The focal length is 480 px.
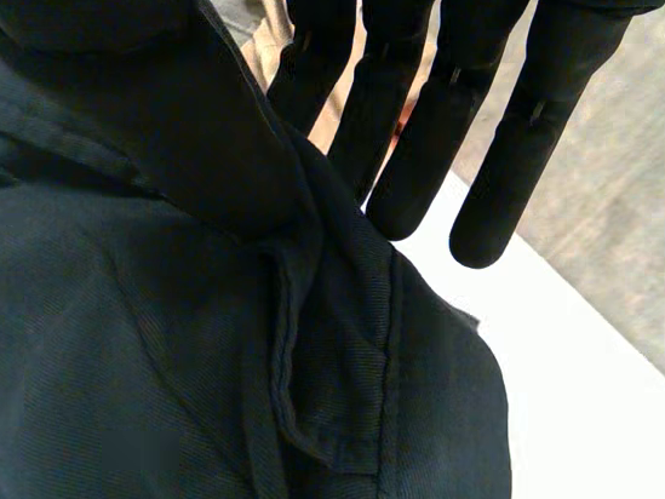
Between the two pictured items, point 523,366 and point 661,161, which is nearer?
point 523,366

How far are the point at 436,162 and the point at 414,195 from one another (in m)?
0.011

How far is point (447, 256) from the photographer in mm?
504

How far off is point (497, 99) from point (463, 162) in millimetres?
104

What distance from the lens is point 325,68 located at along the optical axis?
0.136 meters

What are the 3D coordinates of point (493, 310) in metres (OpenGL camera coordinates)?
(0.156, -0.059, -0.463)

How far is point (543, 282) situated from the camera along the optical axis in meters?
0.589

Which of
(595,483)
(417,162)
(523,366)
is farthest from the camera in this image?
(523,366)

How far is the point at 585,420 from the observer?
0.393 metres

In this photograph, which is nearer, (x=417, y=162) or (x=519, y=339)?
(x=417, y=162)

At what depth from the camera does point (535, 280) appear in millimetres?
584

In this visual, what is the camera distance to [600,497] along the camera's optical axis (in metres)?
0.330

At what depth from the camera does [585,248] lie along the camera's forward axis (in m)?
0.621

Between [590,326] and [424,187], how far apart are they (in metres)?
0.516

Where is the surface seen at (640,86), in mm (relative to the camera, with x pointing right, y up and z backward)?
(371, 197, -573)

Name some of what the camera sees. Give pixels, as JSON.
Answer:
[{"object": "cloth", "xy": [190, 389]}]

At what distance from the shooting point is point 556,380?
42.0 cm

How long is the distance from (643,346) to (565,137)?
0.284 meters
